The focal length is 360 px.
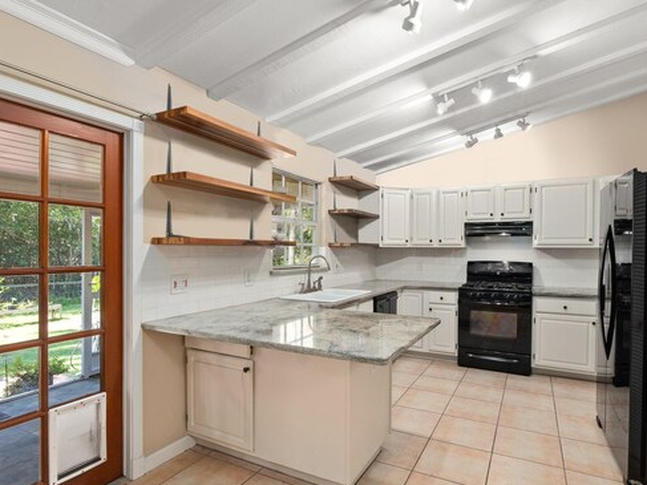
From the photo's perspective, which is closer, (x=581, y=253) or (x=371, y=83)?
(x=371, y=83)

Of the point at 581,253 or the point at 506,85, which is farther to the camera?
the point at 581,253

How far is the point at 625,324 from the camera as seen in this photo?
2.00 m

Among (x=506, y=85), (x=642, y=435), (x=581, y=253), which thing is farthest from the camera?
(x=581, y=253)

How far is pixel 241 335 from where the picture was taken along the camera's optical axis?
1.94 m

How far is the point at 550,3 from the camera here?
79.4 inches

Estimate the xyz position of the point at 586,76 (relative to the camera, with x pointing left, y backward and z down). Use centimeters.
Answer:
(-242, -316, -152)

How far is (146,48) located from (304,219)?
2.15 m

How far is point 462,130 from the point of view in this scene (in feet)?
13.0

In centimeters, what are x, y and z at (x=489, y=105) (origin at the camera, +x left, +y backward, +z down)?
(-164, -345, -134)

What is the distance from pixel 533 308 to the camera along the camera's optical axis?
12.1 feet

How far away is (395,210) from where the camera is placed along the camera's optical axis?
4684mm

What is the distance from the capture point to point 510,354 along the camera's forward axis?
377cm

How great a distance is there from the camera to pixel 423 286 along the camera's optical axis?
436cm

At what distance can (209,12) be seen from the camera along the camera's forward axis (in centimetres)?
186

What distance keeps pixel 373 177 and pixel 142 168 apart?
11.2 feet

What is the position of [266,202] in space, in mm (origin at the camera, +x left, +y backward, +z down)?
(473, -3171, -337)

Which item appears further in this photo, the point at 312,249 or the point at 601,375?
the point at 312,249

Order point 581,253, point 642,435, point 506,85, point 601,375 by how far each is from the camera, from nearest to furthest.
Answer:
1. point 642,435
2. point 601,375
3. point 506,85
4. point 581,253

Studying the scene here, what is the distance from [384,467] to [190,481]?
1162 millimetres

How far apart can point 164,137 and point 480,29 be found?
2.10 meters

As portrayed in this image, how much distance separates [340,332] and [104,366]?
4.51 feet

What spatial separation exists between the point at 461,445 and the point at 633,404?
107 centimetres
